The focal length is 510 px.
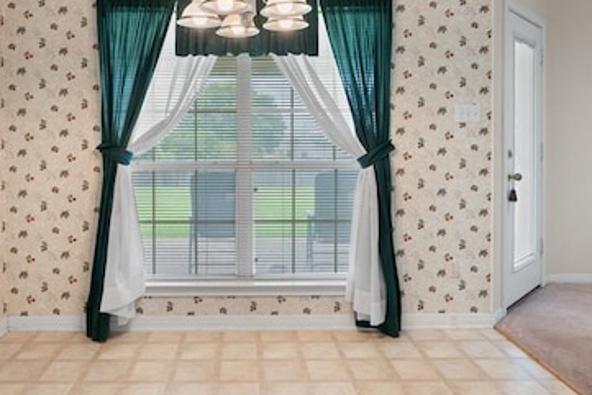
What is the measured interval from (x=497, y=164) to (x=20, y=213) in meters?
3.28

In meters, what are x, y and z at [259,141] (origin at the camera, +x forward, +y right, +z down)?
(3.53, -0.26, -0.39)

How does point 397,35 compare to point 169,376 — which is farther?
point 397,35

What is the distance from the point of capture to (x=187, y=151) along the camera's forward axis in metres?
3.49

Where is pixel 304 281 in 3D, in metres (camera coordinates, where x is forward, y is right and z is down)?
(3.66, 0.04, 0.57)

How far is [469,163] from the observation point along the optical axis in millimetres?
3630

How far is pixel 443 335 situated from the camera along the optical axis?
11.8ft

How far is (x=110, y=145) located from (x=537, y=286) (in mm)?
3506

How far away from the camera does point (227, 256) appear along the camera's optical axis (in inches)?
142

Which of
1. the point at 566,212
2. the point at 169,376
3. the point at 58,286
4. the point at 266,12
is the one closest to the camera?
the point at 266,12

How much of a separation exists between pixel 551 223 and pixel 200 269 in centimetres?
295

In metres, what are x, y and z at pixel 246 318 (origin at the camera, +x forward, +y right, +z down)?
(3.59, -0.35, 0.82)

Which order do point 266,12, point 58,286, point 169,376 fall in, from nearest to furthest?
point 266,12 → point 169,376 → point 58,286

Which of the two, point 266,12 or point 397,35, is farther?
point 397,35

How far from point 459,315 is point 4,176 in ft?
10.7

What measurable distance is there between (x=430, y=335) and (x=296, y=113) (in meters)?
1.72

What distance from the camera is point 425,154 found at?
3.59m

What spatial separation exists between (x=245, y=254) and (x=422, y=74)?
1735mm

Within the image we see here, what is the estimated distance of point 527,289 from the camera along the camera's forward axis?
4.25 meters

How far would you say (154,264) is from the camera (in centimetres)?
356

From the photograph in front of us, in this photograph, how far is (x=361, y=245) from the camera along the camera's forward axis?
3.50 metres

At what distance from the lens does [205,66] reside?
3.36 meters
